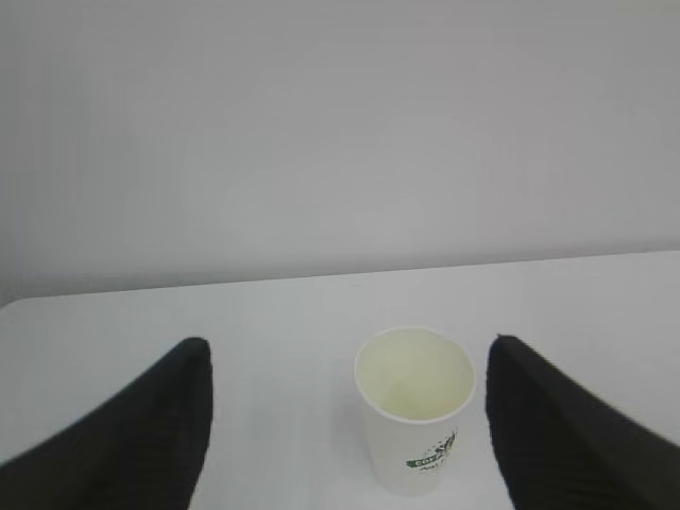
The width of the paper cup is 73 millimeters.
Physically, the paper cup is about 126 millimeters in length.
